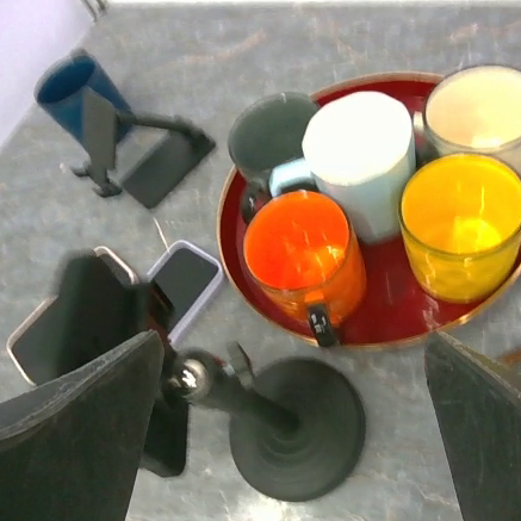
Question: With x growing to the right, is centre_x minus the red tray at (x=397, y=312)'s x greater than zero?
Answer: no

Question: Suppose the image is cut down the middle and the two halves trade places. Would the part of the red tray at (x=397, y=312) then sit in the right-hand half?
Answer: no

